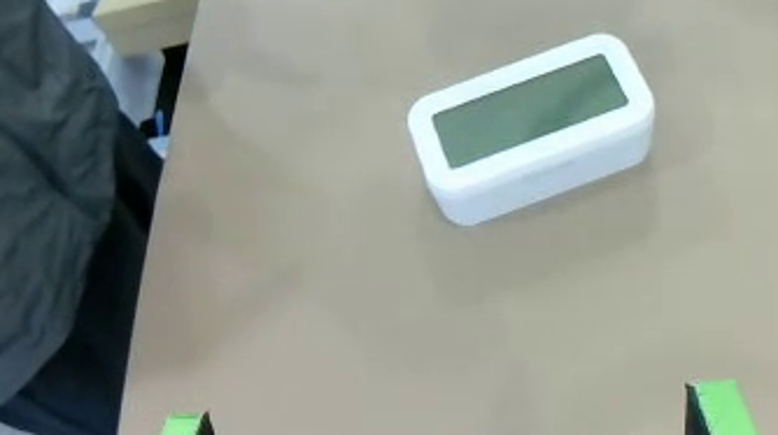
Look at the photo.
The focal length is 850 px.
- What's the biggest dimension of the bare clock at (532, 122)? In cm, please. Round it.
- Along its longest axis, the bare clock at (532, 122) measures 14 centimetres.
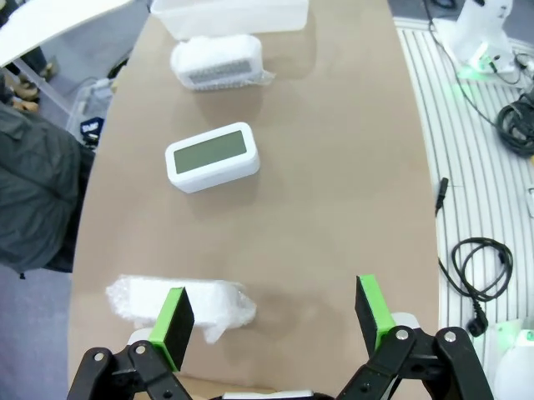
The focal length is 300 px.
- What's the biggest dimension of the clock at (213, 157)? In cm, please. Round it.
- Along its longest axis, the clock at (213, 157) measures 14 centimetres.
